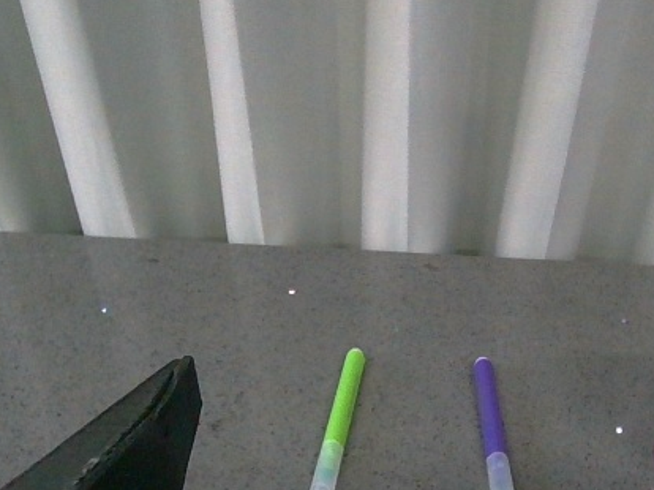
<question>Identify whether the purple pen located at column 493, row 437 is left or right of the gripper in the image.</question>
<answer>Right</answer>
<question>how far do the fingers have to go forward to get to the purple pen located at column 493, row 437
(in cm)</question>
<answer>24.2 cm</answer>
